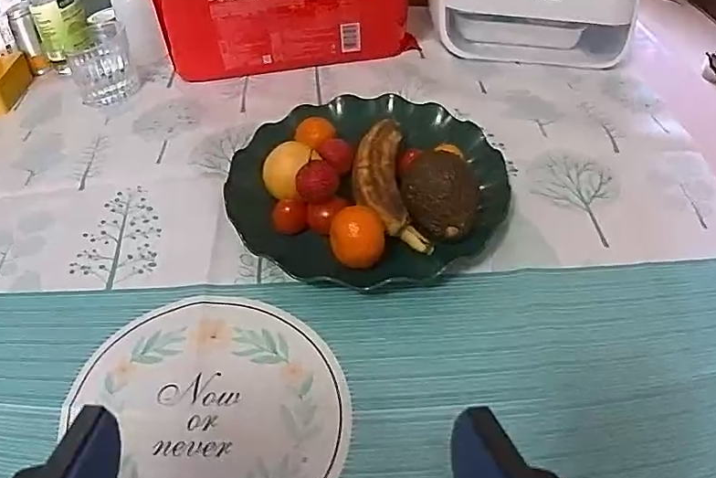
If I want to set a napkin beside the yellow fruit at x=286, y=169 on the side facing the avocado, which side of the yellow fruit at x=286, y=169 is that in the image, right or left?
Right

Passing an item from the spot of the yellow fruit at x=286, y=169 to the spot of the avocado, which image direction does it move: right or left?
Right

